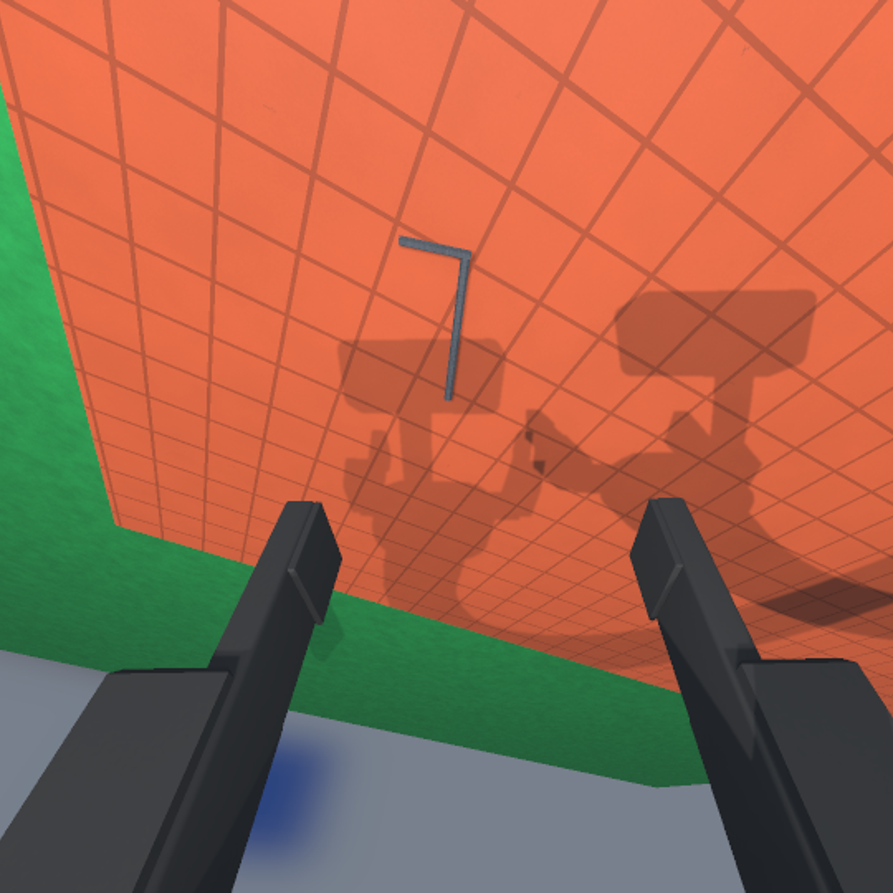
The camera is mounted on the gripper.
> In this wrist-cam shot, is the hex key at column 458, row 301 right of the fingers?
No
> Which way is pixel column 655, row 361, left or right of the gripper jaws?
Right
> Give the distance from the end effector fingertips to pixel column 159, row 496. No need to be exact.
About 33 centimeters
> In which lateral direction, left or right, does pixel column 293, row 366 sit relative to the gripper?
Left
